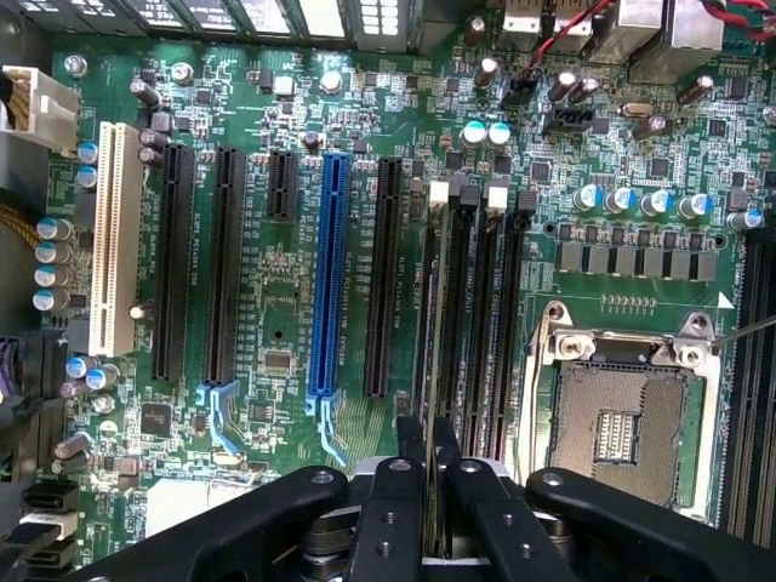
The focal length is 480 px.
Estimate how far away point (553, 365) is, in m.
0.186
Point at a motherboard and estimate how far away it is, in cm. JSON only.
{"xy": [273, 278], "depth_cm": 18.8}
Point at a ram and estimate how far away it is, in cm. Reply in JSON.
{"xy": [429, 365], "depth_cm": 18.5}
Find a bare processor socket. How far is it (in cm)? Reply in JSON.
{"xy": [618, 424], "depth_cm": 18.5}
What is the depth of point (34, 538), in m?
0.177
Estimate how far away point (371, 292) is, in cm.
18.1
